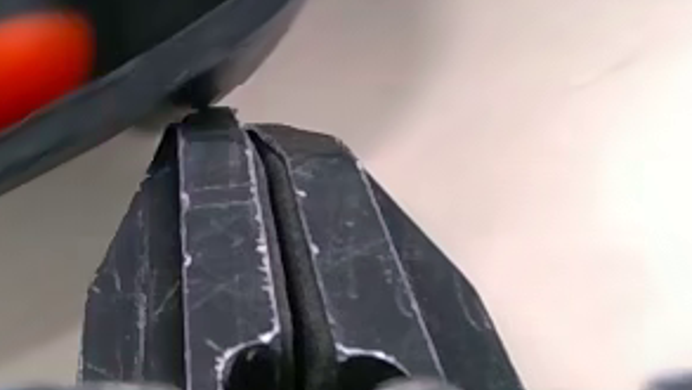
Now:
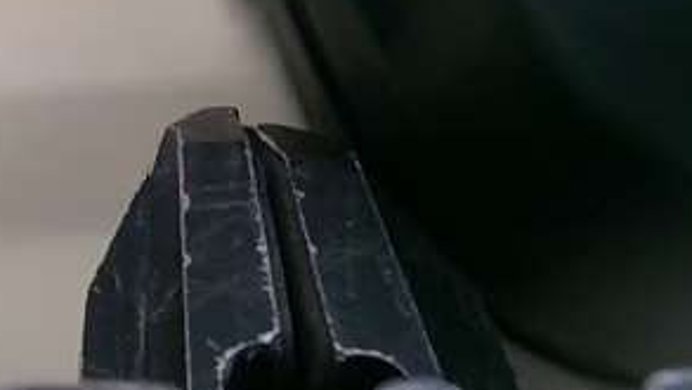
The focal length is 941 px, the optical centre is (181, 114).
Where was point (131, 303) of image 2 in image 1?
on the gripper
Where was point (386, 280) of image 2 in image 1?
on the gripper
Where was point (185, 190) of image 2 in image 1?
on the gripper
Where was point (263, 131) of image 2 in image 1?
on the gripper
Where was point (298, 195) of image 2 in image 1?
on the gripper
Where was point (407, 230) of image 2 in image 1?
on the gripper
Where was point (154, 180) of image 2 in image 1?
on the gripper
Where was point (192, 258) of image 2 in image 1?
on the gripper
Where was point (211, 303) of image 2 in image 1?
on the gripper
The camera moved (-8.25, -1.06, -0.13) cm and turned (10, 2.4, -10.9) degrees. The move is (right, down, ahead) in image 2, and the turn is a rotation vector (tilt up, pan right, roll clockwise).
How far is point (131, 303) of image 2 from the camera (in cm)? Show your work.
In image 1: it moves with the camera, so can't triangulate
Depth ~ 6.8 cm
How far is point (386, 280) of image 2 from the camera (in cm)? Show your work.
In image 1: it moves with the camera, so can't triangulate
Depth ~ 6.8 cm
